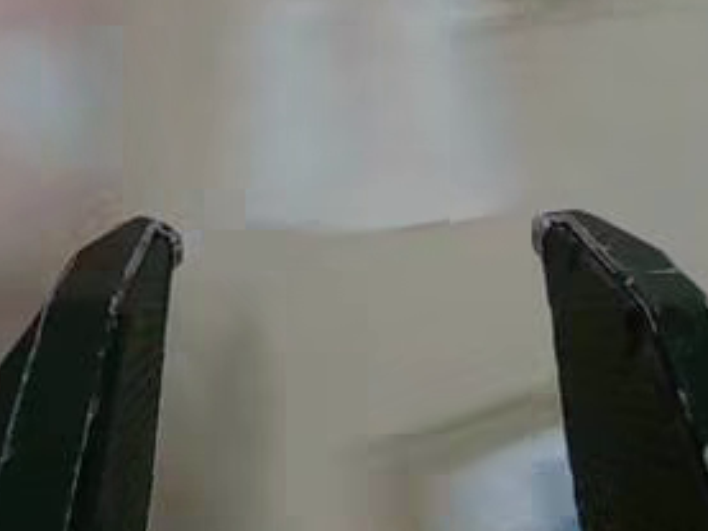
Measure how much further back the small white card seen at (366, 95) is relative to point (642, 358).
10.6 inches
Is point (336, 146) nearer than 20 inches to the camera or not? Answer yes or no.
yes
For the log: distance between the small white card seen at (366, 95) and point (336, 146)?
0.9 inches
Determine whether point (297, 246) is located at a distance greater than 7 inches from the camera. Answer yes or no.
yes
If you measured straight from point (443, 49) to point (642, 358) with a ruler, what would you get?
11.5 inches
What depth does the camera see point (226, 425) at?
12.9 inches
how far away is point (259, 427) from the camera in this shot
12.9 inches
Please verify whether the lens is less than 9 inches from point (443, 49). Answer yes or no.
no
